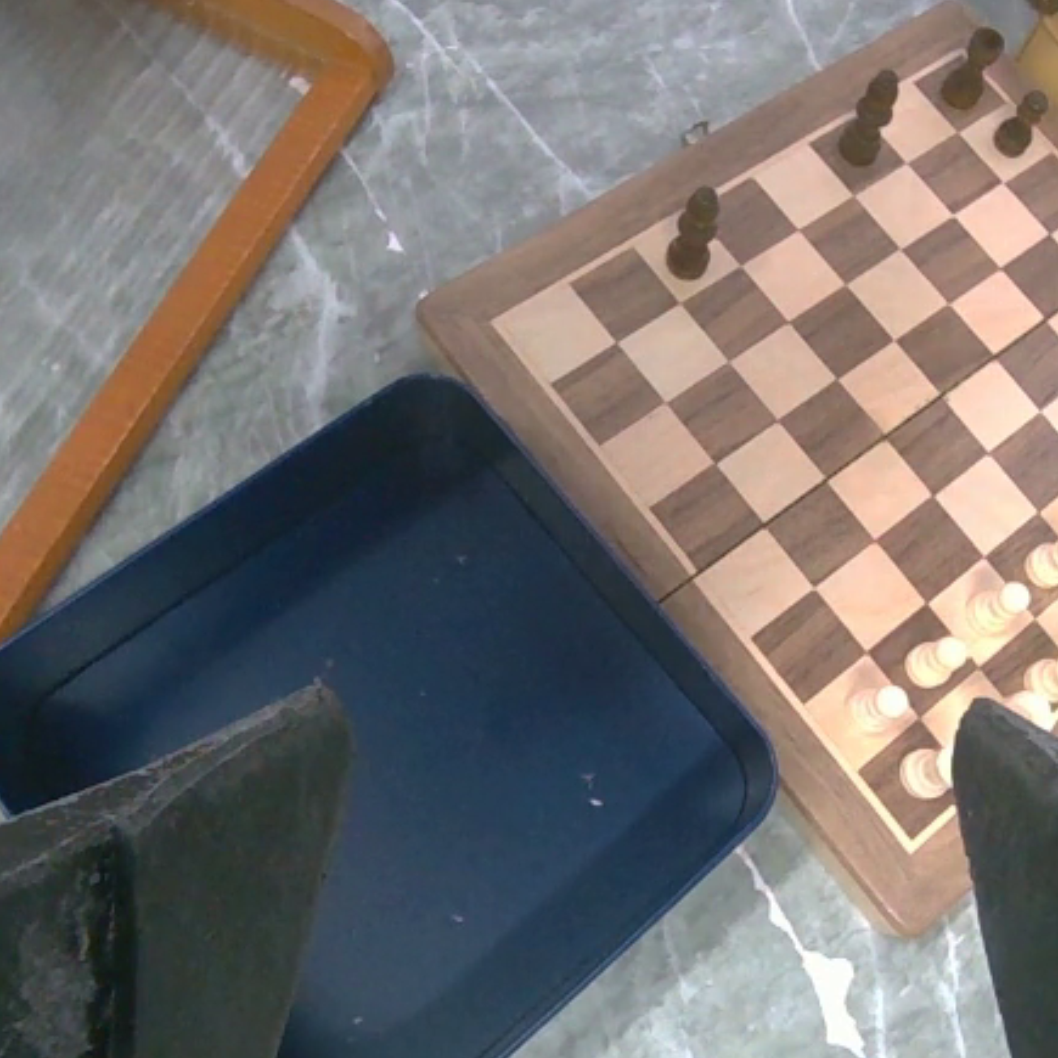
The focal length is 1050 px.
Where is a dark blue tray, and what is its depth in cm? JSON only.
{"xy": [395, 572], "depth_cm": 38.1}
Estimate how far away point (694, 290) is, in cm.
40.7
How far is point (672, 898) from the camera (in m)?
0.345
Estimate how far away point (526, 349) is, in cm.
38.8
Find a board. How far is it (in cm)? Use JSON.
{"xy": [840, 419], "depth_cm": 40.1}
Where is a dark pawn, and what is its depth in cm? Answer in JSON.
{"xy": [704, 207], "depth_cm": 37.3}
